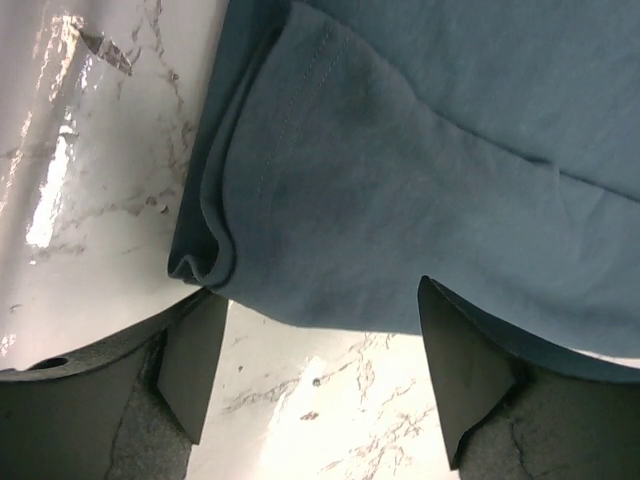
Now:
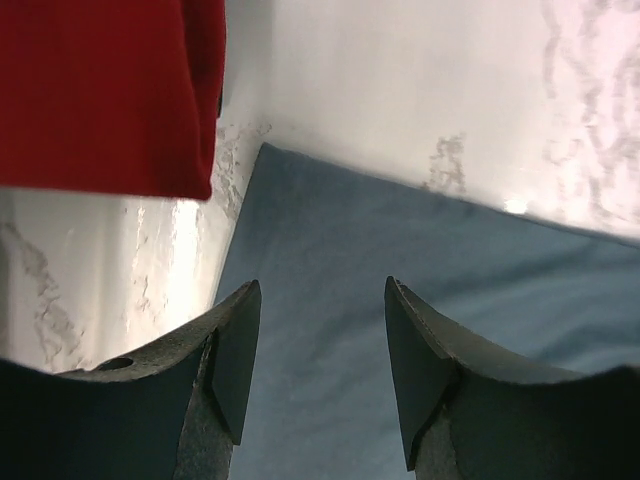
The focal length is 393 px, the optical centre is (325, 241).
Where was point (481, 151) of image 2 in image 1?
out of view
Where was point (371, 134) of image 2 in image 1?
out of view
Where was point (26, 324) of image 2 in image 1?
out of view
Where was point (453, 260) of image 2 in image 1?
out of view
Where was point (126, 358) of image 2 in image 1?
on the gripper
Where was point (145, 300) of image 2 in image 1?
out of view
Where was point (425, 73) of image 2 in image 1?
out of view
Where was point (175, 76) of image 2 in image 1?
moved
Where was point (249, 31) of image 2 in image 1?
out of view
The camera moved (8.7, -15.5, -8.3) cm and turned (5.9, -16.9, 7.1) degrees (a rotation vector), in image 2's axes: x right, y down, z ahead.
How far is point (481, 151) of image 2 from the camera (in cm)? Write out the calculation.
Match in image 1: out of view, so can't triangulate
Depth ≈ 18.5 cm
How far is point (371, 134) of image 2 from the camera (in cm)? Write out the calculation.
Match in image 1: out of view, so can't triangulate
Depth ≈ 17.7 cm
